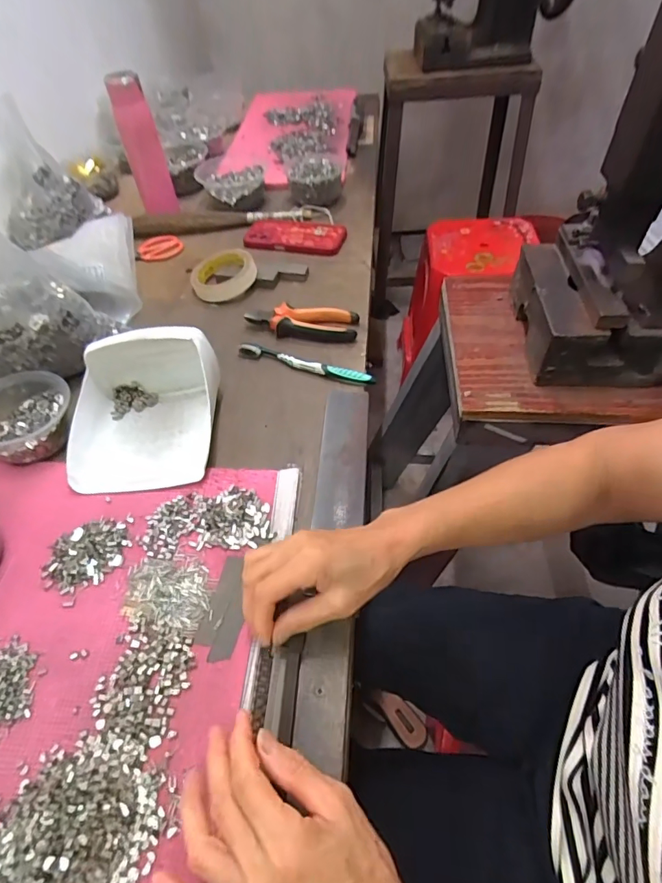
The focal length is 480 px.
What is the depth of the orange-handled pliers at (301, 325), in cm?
65.0
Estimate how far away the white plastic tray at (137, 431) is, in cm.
51.6
